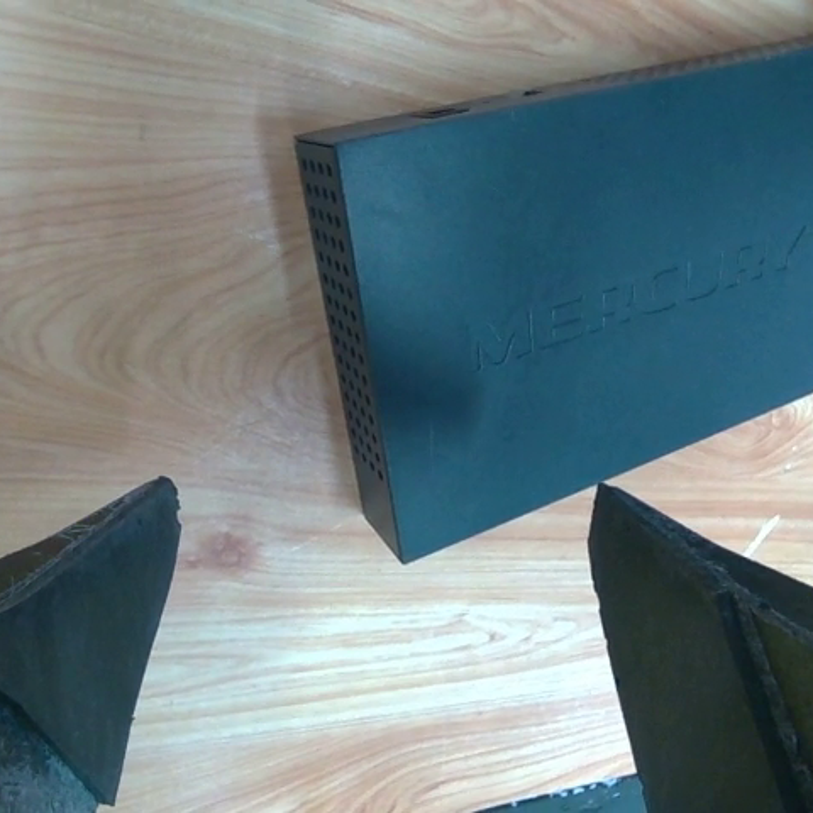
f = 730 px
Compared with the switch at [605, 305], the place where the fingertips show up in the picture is lower.
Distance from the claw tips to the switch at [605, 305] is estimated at 7.4 cm.
